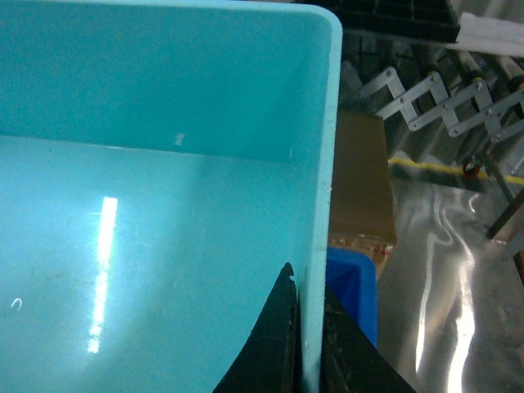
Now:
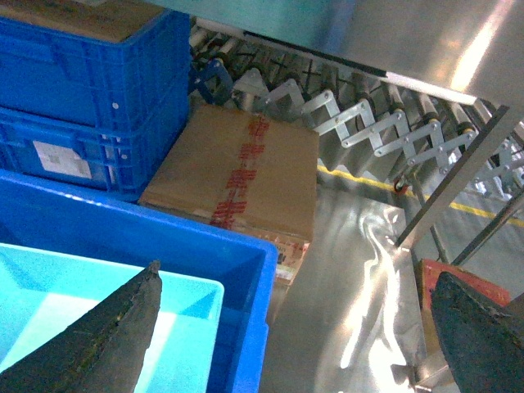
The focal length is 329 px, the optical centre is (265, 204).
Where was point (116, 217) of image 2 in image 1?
hidden
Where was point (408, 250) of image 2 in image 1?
[504, 242]
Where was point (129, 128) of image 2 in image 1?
hidden
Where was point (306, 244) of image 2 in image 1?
[389, 247]
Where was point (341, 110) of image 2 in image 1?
[406, 89]
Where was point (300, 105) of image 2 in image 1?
[358, 89]
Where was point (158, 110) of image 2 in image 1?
hidden
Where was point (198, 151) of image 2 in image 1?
hidden
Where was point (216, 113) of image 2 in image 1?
hidden
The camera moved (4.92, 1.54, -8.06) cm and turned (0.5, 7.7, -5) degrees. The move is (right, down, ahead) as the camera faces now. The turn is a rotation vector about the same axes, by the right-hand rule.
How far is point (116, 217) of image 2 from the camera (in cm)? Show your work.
Match in image 1: hidden, so can't triangulate
Depth: about 44.7 cm
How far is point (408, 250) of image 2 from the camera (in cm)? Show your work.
Match in image 1: (504, 242)
Lens distortion: small
Corrected for the turn = (504, 242) rotated by (-0.5, -7.7, 5) degrees = (439, 259)
Parallax in x = 439 - 408 = 31 px
Pixels from centre = 439 - 265 = 174 px
Depth = (focal length * move right - pixels from centre * move ahead) / parallax = (329 * 4.92 - 174 * (-8.06)) / 31 = (1618.68 - (-1402.44)) / 31 = 3021.12 / 31 = 97.5 cm
